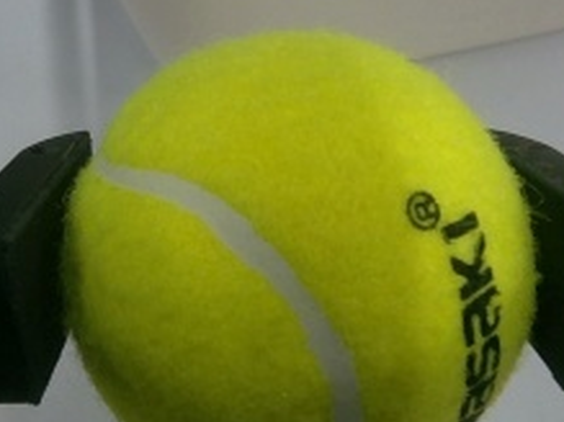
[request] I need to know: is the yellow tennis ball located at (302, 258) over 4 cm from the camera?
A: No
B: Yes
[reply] B
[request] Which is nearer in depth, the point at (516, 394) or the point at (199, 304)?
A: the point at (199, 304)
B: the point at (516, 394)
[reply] A
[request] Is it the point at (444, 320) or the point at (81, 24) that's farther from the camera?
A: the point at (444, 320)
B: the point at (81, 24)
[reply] B
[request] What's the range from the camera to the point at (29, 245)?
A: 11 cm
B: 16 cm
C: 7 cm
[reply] C
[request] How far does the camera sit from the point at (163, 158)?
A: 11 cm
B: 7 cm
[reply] B
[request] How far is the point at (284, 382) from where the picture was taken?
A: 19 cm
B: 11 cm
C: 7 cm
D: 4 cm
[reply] C
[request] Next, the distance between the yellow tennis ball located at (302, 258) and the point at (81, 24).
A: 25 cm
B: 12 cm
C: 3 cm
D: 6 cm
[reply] A
